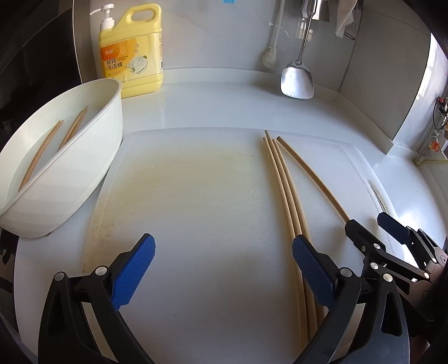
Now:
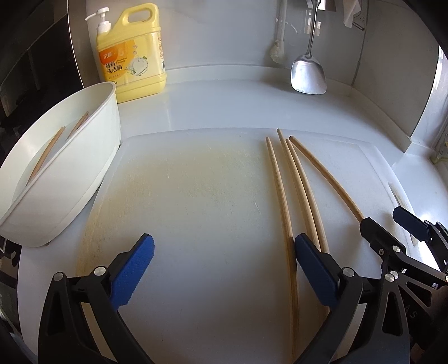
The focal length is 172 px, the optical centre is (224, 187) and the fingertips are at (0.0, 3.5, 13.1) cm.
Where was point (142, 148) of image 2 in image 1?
[145, 143]
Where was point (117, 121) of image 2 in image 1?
[120, 116]
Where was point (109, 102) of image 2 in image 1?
[116, 97]
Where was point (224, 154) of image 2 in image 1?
[220, 151]
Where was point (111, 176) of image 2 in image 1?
[116, 168]
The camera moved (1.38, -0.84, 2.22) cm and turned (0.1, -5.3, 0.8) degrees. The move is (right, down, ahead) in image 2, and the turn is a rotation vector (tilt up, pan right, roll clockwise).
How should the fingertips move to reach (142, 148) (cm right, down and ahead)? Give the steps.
Match in image 1: (145, 143)
Lens distortion: significant, but it mostly cancels in the depth
Corrected for the turn = (145, 143) rotated by (-0.1, 5.3, -0.8) degrees = (163, 146)
Shift in x = 163 - 142 = 21 px
Pixels from centre = 163 - 224 = -61 px
Depth = (focal length * move right - pixels from centre * move ahead) / shift = (172 * 1.38 - (-61) * 2.22) / 21 = (237.36 - (-135.42)) / 21 = 372.78 / 21 = 17.8 cm
Right of the camera: about -9.4 cm
Down from the camera: about -4.4 cm
From the fingertips = (right, down, depth) - fingertips = (-9.4, -4.4, 17.8) - (0.0, 3.5, 13.1) = (-9.4, -7.9, 4.7) cm
Between the fingers? no
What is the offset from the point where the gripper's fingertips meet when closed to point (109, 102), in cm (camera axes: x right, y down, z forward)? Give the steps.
Match in image 1: (116, 97)
Lens distortion: too large to triangulate
Estimated depth: about 13.6 cm
Right of the camera: about -12.1 cm
Down from the camera: about -9.1 cm
From the fingertips = (right, down, depth) - fingertips = (-12.1, -9.1, 13.6) - (0.0, 3.5, 13.1) = (-12.1, -12.6, 0.5) cm
Between the fingers? no
